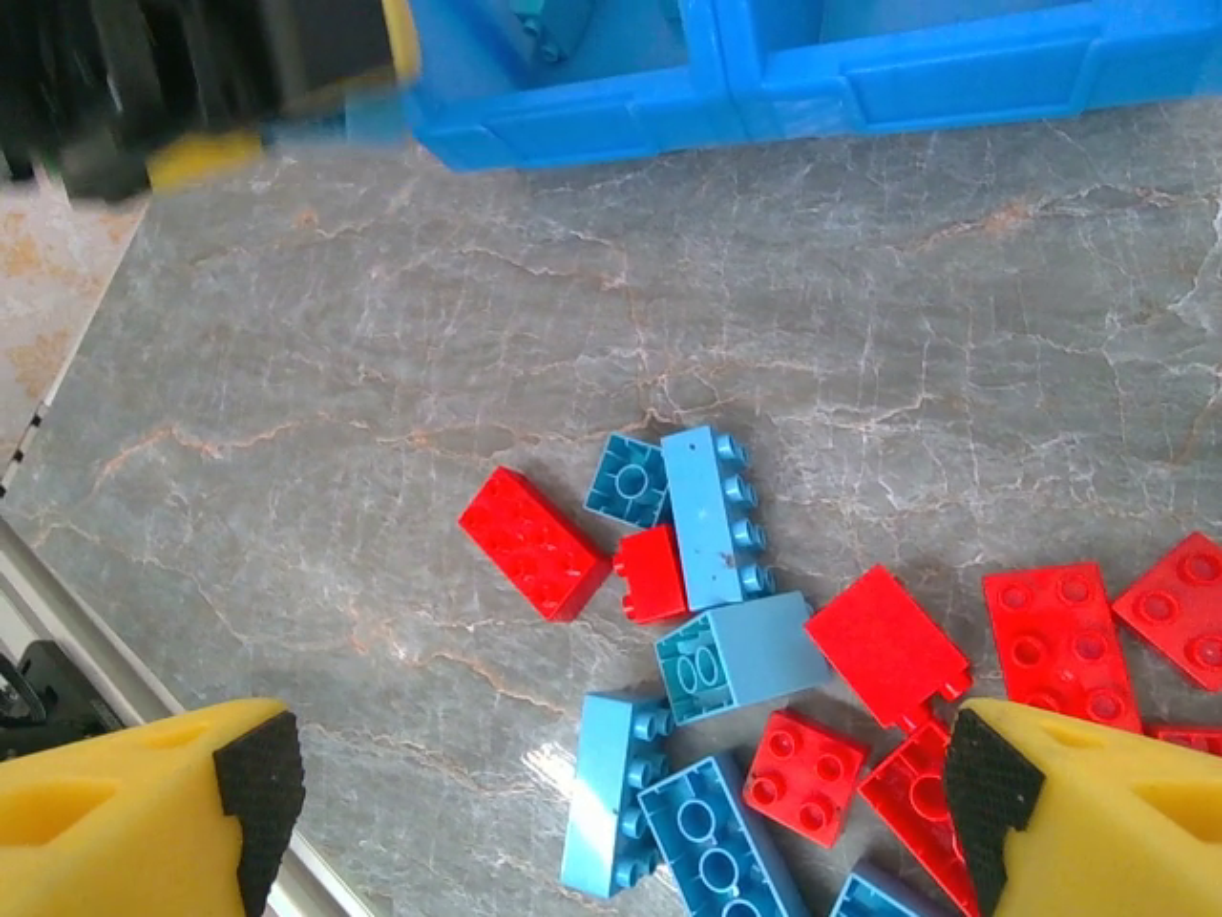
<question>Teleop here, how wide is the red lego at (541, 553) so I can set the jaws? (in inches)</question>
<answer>Roughly 1.3 in</answer>
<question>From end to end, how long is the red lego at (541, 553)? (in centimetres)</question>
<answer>Roughly 6.5 cm</answer>
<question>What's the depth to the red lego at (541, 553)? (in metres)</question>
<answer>Roughly 0.301 m</answer>
